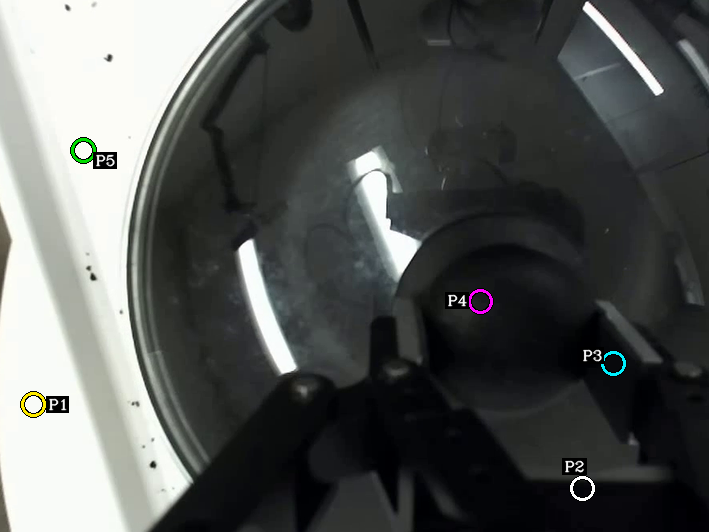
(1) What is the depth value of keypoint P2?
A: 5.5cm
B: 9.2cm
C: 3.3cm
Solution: B
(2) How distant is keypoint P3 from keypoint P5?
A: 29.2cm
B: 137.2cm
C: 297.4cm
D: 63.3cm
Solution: A
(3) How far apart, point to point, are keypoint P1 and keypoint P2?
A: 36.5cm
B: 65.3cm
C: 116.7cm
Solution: A
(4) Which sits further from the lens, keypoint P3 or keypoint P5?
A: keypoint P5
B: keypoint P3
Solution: A
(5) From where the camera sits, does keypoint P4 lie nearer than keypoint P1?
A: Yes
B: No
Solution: A
